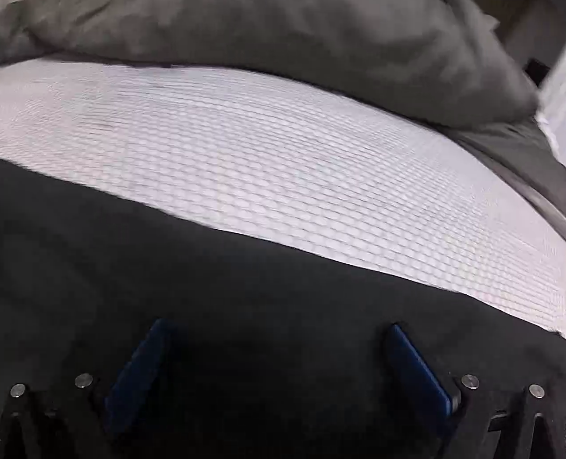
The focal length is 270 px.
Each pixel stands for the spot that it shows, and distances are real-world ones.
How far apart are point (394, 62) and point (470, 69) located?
0.118 m

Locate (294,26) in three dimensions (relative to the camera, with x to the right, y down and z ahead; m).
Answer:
(0.016, -0.244, 0.263)

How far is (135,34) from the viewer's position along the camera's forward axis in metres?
0.273

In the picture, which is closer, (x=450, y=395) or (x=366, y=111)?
(x=450, y=395)

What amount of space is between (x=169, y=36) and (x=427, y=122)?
37.8 cm

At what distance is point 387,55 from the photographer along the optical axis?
0.268 m

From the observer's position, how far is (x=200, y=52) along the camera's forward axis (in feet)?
0.984

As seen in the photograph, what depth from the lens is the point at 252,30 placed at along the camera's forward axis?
273 millimetres

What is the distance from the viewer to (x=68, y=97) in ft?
0.641

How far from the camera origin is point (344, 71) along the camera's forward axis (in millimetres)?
302

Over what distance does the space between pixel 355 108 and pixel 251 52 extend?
15.3 cm

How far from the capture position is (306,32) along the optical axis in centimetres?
26.8

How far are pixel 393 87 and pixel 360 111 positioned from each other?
83 mm

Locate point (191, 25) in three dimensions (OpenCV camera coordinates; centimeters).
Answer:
(-11.6, -27.0, 27.0)

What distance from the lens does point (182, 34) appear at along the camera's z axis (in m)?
0.280

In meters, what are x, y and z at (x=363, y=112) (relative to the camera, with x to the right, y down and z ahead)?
(0.090, -0.131, 0.278)

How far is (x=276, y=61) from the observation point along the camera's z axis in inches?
12.06

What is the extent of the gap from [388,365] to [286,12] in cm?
35.2

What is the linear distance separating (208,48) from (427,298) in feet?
1.200
